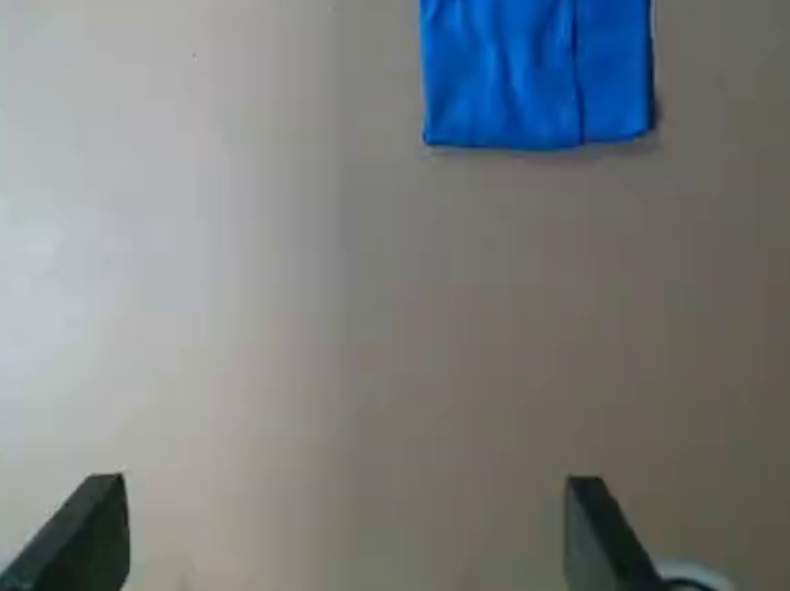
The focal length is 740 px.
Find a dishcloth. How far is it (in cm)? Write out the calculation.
Location: (539, 50)
Edges: (418, 25), (652, 17)
Apparent span = sqrt((652 - 418)^2 + (25 - 17)^2) = 234 px
Actual span: about 17.6 cm
Distance = focal length * actual span / apparent span = 740 * 17.6 / 234 = 55.7 cm
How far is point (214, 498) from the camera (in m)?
0.64
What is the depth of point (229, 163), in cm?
58.9
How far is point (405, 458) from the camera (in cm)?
62.1
